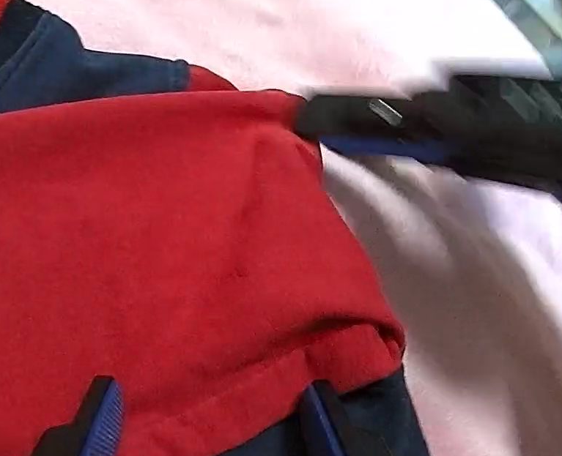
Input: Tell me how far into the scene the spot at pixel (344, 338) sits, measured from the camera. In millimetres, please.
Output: 121 mm
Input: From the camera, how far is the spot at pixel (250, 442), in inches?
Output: 4.1 in
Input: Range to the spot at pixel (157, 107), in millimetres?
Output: 122 mm
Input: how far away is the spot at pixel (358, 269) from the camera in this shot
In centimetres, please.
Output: 12.8 cm
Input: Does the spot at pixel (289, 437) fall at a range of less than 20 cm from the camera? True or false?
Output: True
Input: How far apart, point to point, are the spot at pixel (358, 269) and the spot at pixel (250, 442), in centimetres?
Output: 5.6 cm
